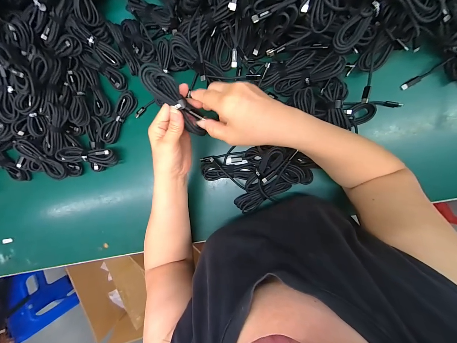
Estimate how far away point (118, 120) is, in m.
0.420
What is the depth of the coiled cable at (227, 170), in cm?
39.9
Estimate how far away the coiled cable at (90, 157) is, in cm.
42.8
